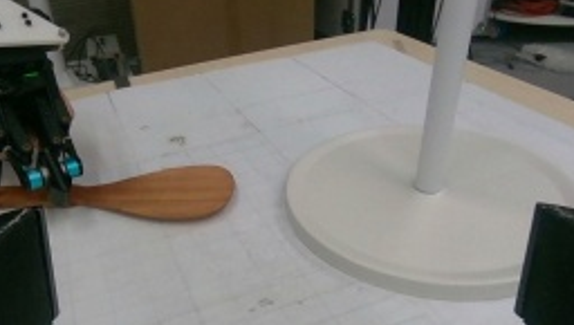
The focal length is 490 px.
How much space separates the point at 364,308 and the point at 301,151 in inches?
7.94

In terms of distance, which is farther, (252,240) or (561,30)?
(561,30)

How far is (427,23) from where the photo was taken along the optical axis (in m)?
1.645

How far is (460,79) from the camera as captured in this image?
13.00 inches

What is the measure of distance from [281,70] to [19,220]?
0.596 metres

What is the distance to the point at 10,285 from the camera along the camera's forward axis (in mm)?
70

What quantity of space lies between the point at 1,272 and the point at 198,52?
2281 millimetres

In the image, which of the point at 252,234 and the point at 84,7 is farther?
the point at 84,7

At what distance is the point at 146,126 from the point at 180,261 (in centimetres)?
23.9

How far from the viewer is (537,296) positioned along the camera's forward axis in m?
0.089

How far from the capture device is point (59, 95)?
0.373 metres

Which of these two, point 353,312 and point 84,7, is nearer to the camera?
point 353,312

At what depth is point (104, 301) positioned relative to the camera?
0.287m

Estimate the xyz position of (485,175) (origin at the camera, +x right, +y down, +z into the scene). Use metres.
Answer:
(0.146, 0.011, 0.381)

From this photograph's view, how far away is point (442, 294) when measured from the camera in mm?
281

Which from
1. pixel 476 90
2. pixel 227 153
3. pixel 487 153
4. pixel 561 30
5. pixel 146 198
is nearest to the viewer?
pixel 146 198

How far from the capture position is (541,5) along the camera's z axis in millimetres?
3367

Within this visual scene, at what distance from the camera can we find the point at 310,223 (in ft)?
1.097

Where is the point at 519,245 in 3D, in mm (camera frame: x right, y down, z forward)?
(139, 51, 307)

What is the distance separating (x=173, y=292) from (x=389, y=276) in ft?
0.427

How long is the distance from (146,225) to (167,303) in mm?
91

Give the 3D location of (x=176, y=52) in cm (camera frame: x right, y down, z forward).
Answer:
(-51.2, -49.9, 222.7)

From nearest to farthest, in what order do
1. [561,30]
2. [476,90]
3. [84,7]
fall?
[476,90] → [84,7] → [561,30]
